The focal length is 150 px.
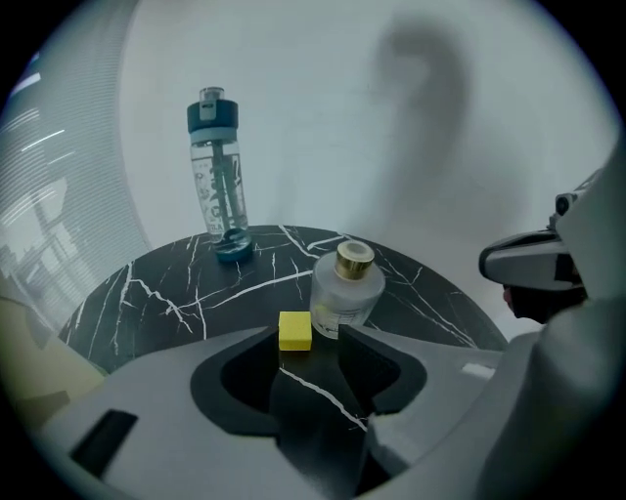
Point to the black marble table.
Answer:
(421, 293)

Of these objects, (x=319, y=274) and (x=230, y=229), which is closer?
(x=319, y=274)

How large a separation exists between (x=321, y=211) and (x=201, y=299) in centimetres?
38.2

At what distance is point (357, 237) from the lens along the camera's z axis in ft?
1.114

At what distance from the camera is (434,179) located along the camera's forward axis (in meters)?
0.281

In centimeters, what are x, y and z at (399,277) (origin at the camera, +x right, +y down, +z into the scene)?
(15.1, 4.7, 23.6)

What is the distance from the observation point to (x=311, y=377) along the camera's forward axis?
11.4cm

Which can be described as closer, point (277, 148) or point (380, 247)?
point (380, 247)

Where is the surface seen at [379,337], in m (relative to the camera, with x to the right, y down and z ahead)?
(0.036, 0.048, 0.071)

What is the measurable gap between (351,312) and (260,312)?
11.1 centimetres

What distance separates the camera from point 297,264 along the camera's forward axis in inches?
9.75

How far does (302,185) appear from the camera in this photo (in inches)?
16.78

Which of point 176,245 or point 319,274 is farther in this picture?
point 176,245

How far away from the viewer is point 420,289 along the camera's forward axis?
0.700 feet

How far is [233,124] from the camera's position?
0.142 metres

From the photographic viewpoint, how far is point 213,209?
17.8 cm

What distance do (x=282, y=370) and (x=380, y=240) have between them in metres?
0.407

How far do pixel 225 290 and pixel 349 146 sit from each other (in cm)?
41.4

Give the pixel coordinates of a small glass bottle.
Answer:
[345,291]
